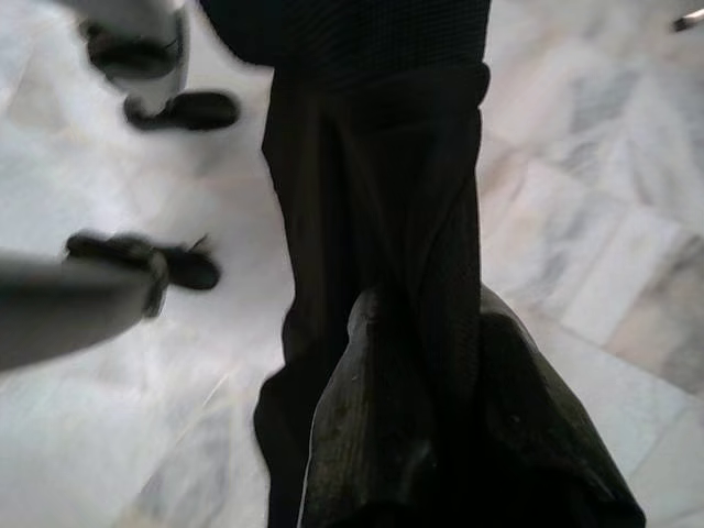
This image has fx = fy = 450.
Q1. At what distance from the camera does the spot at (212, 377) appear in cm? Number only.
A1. 75.7

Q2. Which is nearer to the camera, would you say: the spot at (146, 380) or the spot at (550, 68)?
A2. spot at (146, 380)

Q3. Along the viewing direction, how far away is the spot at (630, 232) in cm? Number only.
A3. 92.7

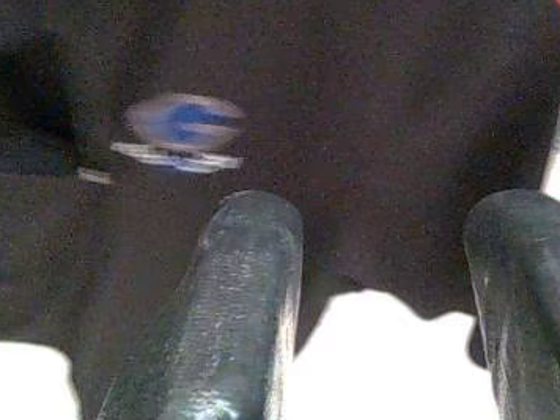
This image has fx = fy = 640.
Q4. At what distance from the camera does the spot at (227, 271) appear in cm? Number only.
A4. 7.0

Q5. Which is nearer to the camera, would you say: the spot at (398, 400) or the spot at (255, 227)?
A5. spot at (255, 227)

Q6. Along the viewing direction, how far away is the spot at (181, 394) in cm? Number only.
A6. 5.8

